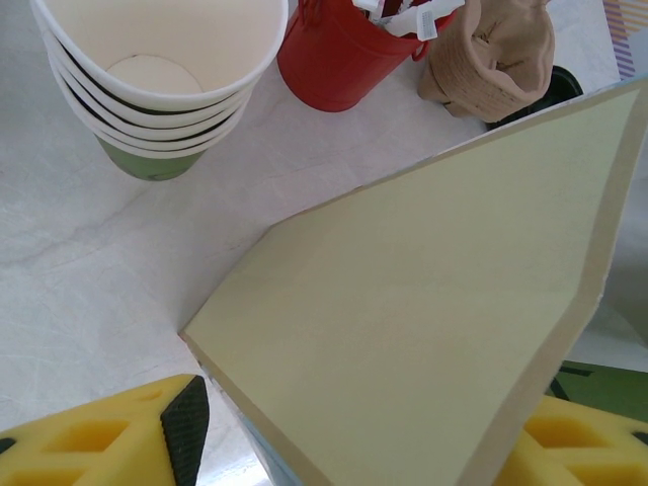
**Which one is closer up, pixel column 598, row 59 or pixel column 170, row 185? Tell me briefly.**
Pixel column 170, row 185 is the nearer one.

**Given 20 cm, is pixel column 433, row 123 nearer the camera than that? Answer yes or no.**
no

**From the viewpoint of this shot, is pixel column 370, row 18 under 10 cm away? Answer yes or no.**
no

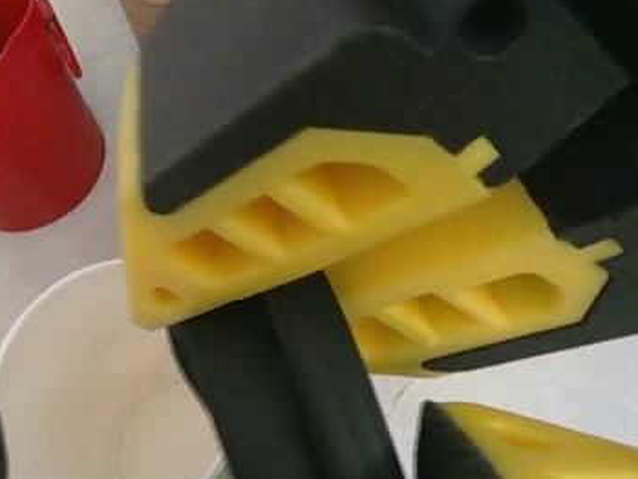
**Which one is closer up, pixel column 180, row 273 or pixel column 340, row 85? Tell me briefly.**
Pixel column 340, row 85 is the nearer one.

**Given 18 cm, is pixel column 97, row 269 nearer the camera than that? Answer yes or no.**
no

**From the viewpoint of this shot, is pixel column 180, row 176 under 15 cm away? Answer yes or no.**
yes

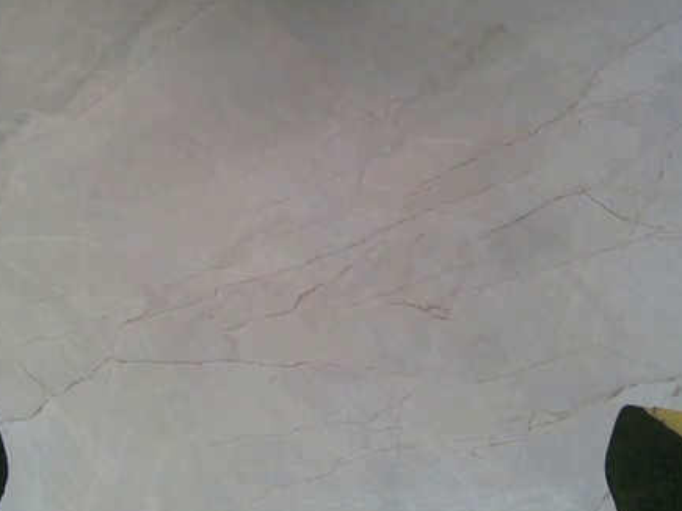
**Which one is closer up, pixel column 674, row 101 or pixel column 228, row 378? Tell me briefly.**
Pixel column 674, row 101 is the nearer one.

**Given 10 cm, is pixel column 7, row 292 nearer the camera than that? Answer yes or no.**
no

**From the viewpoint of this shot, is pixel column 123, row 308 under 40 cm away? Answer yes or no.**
yes

